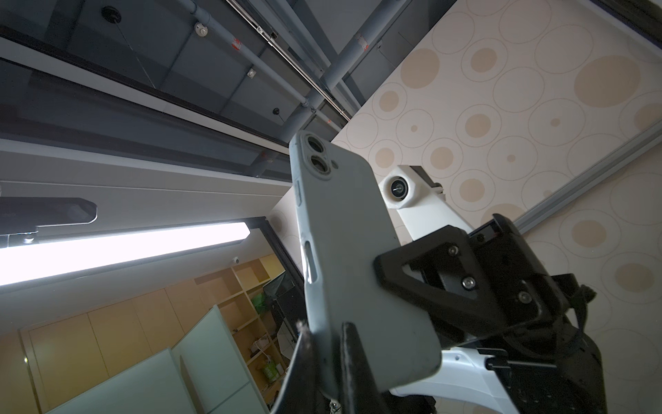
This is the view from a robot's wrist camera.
### Measured from the camera, is the pale blue silicone phone case seen at (343, 251) farther than the surface at (471, 91)?
Nope.

### Depth estimate for the surface at (299, 166), please. (Unit: centimetres) Leave out the unit.
14.2

### What's the camera depth reading for the surface at (283, 302) (centimetres)? Leave out the unit.
92.1

### Between the surface at (369, 234) and the surface at (530, 222), which is at greater depth?
surface at (530, 222)

